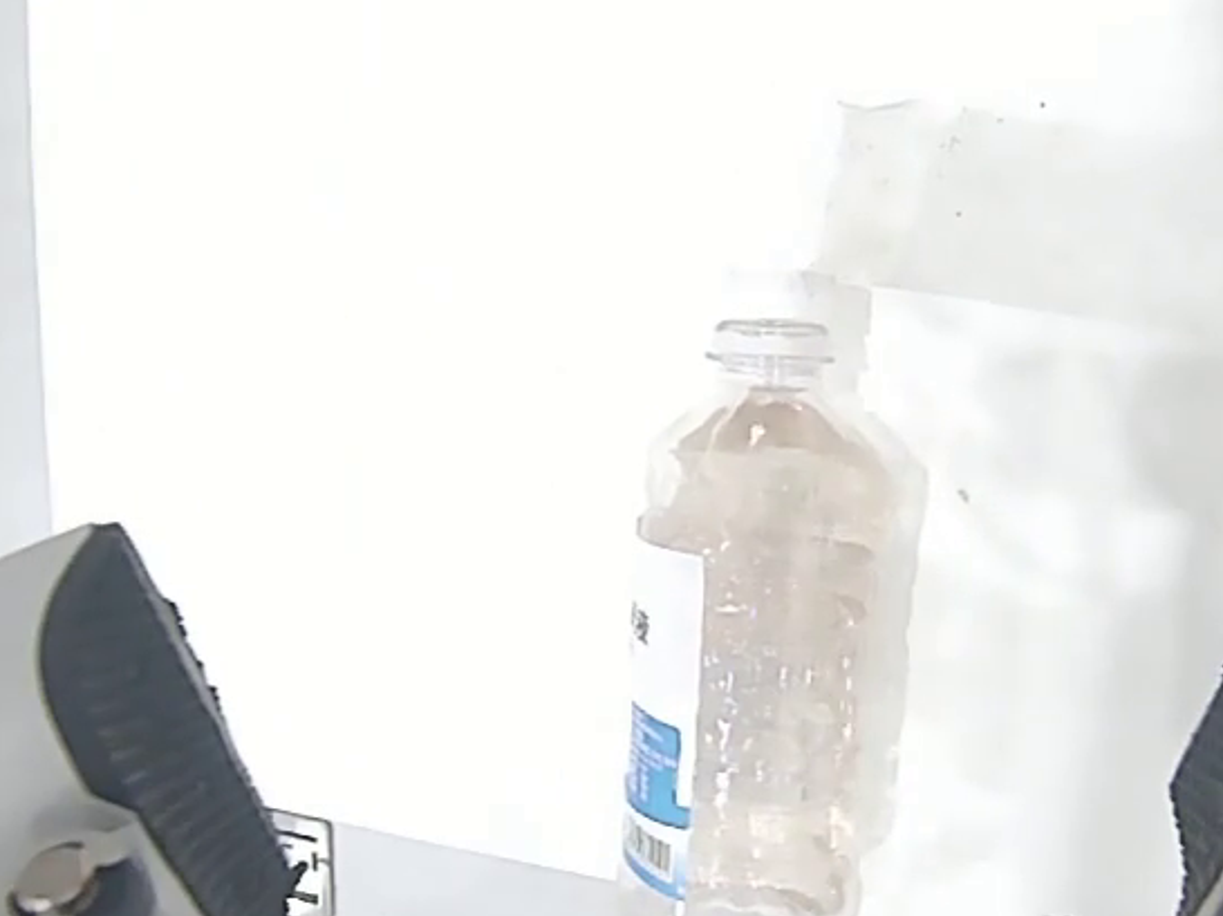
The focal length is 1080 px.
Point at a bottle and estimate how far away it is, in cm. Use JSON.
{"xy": [773, 500], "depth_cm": 22.8}
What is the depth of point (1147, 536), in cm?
28.4
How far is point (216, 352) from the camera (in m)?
0.331
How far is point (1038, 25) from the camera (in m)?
0.262
